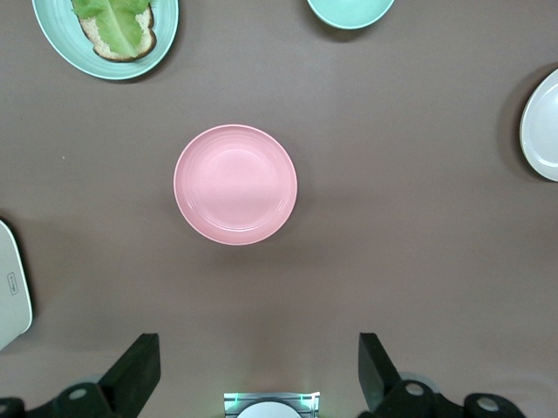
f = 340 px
Query: Give the distance from the end effector fingertips to the pink plate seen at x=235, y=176. I need it in centimetres. Tell me briefly.
Result: 42.3 cm away.
